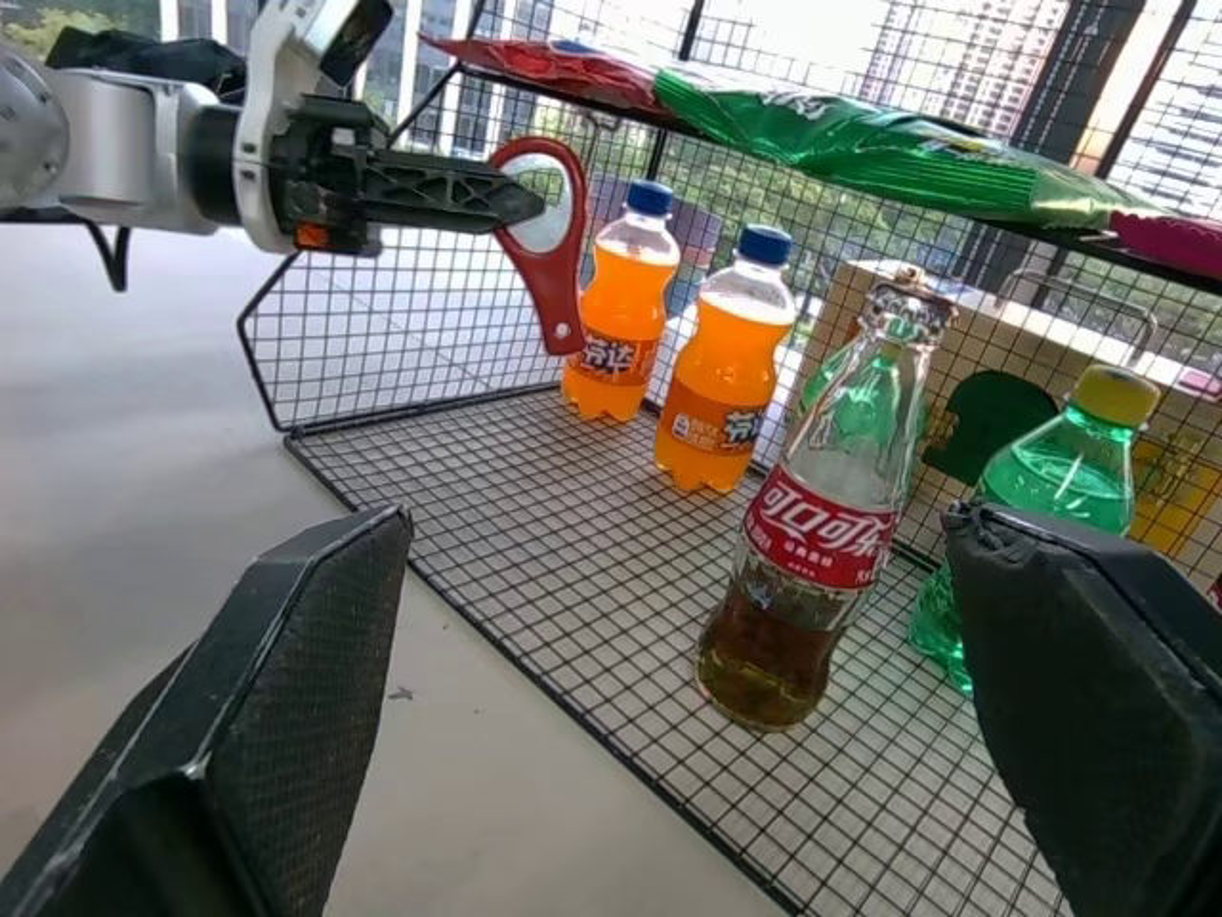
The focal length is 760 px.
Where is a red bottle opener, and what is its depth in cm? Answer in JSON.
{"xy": [541, 247], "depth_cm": 32.6}
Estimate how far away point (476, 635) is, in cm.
31.7
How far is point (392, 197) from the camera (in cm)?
30.2
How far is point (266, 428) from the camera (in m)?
0.416
